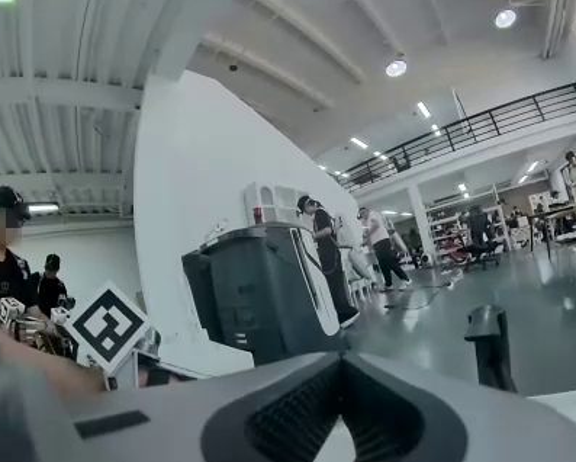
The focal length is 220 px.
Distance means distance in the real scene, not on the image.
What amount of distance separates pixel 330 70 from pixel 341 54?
2.038 ft

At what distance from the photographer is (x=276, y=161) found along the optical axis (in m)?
3.355

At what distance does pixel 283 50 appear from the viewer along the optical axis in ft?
15.843

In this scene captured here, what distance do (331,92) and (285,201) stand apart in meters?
5.202

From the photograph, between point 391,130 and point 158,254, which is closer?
point 158,254

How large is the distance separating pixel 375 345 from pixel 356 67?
6746 mm

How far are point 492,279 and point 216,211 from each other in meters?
3.525

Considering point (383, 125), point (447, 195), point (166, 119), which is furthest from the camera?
point (383, 125)

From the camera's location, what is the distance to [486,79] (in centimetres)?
343.5

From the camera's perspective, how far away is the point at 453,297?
1967mm

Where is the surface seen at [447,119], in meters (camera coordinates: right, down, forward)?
(4.803, -3.684, 5.344)

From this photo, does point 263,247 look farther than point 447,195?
No

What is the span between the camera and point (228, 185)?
2687mm

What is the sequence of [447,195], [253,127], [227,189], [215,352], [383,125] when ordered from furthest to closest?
[383,125]
[447,195]
[253,127]
[227,189]
[215,352]

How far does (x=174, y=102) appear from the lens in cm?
153.2

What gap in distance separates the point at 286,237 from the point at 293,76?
6095mm

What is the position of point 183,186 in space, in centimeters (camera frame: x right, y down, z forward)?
(-108.7, -45.6, 226.3)

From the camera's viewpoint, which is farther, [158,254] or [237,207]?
[237,207]

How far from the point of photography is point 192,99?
269.4cm

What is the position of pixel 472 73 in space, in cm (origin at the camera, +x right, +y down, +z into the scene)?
(436.3, -423.4, 366.3)

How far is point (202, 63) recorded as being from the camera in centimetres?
475.9

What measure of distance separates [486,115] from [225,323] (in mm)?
6604

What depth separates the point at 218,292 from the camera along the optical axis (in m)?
1.349
